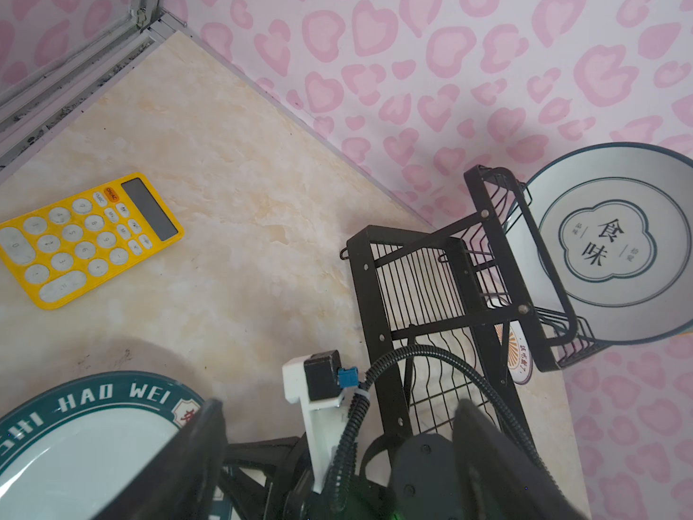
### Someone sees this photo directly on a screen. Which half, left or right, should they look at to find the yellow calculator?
left

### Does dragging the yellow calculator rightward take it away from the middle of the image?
no

